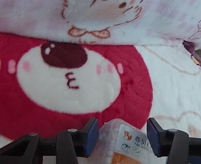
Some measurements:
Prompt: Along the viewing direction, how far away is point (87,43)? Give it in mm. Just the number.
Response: 198

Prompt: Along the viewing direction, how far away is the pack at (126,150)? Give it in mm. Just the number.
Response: 128

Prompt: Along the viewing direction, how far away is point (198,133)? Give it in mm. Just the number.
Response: 232

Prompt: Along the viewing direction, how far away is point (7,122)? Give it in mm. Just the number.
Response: 128

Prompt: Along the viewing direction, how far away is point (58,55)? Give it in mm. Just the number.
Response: 179

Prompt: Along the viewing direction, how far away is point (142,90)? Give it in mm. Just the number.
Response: 215

